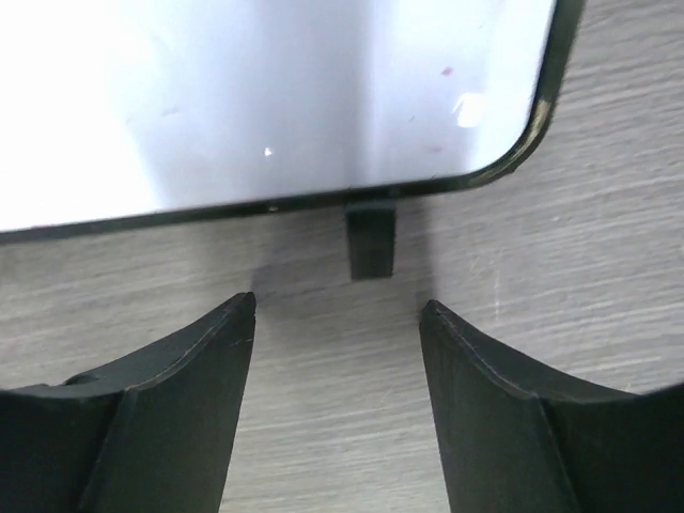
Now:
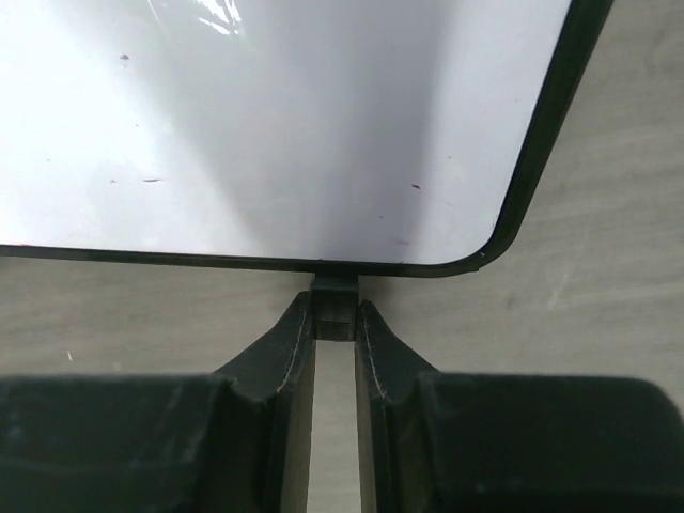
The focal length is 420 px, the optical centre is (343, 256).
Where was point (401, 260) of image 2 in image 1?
moved
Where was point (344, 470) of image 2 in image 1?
out of view
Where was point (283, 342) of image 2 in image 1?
on the gripper
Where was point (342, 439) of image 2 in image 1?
out of view
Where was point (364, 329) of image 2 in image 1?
on the gripper
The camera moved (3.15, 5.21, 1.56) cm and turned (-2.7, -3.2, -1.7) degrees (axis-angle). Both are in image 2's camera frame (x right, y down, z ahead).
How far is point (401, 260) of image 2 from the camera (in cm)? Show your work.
In image 1: it moved, so can't triangulate
Depth ≈ 11.5 cm
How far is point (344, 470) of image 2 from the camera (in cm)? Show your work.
In image 1: out of view, so can't triangulate
Depth ≈ 17.8 cm
